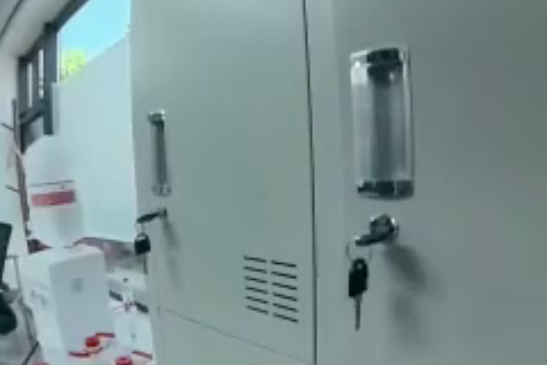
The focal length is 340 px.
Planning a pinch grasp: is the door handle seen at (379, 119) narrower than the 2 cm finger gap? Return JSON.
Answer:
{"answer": false}
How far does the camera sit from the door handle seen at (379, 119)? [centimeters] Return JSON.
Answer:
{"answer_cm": 25.6}
